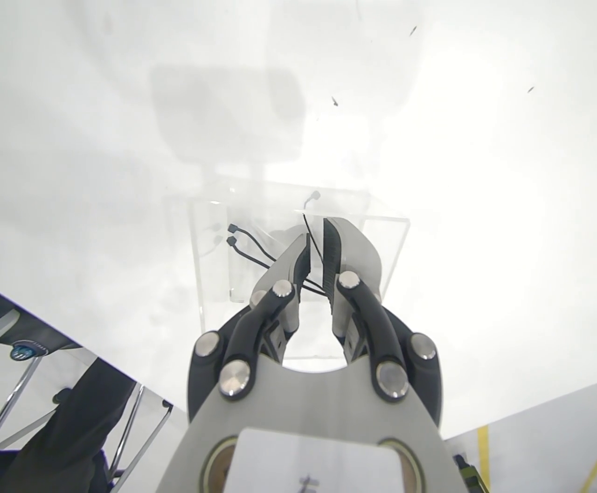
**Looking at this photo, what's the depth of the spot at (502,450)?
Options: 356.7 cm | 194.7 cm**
194.7 cm

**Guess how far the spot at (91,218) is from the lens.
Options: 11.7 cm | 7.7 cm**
11.7 cm

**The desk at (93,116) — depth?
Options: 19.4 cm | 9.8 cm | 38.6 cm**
9.8 cm

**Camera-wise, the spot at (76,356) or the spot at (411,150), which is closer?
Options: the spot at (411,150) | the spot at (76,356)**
the spot at (411,150)

